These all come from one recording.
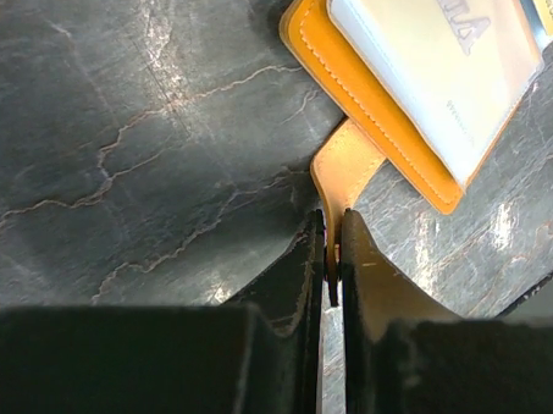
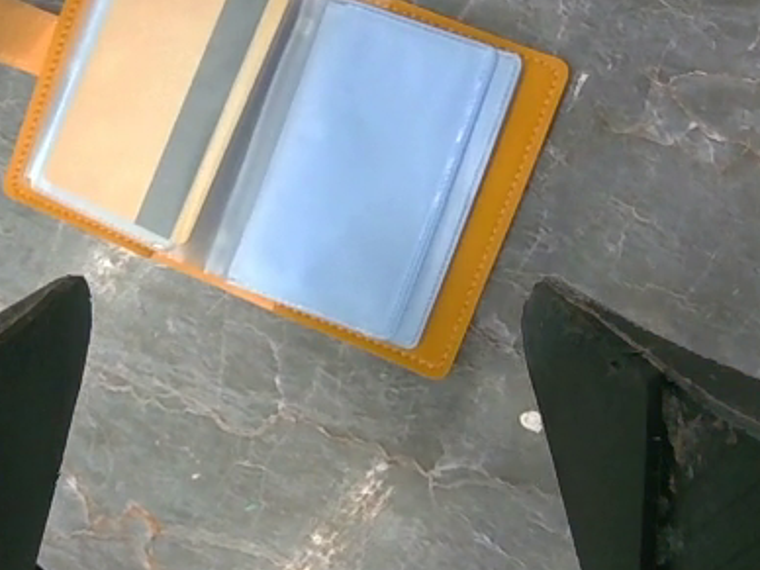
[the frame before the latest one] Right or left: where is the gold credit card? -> right
